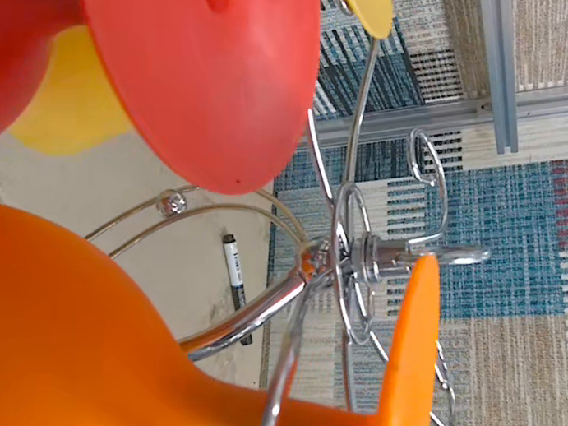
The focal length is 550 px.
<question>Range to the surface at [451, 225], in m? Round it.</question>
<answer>Roughly 0.81 m from the viewpoint.</answer>
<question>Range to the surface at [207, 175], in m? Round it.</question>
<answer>Roughly 0.11 m from the viewpoint.</answer>
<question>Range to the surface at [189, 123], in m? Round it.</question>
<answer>Roughly 0.11 m from the viewpoint.</answer>
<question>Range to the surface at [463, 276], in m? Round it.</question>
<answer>Roughly 0.78 m from the viewpoint.</answer>
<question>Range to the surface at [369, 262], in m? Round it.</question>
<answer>Roughly 0.19 m from the viewpoint.</answer>
